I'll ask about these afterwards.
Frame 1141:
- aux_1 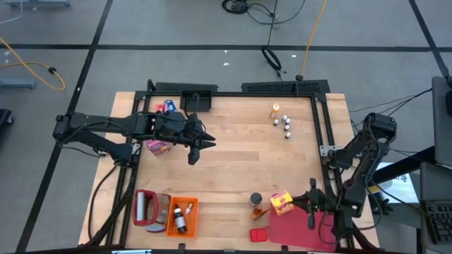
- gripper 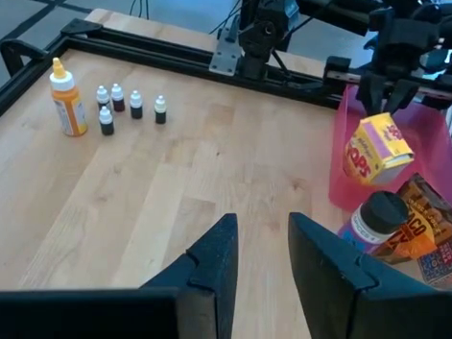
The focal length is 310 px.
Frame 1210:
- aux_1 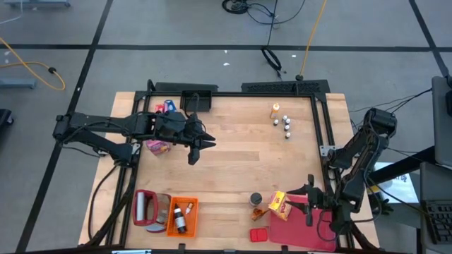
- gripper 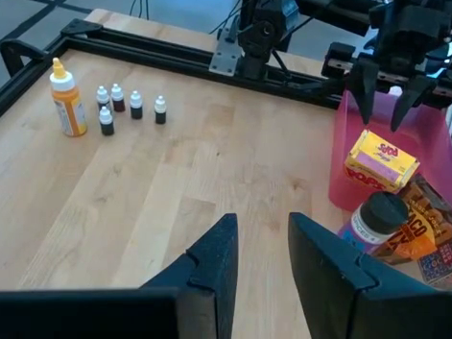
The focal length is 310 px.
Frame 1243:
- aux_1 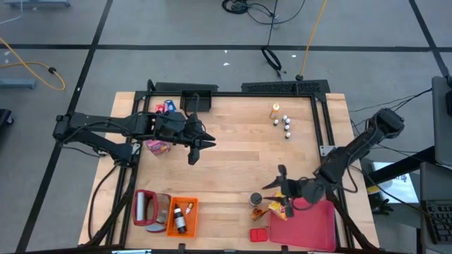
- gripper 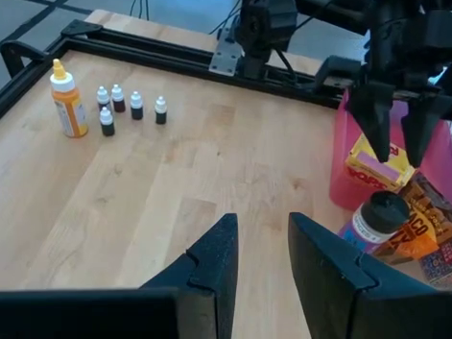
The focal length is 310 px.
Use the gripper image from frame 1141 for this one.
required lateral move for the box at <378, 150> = right
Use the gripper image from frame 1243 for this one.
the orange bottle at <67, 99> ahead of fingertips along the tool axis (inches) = 13
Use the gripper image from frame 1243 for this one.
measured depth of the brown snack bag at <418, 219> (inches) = 14
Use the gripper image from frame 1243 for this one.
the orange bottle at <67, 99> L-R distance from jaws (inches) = left: 9
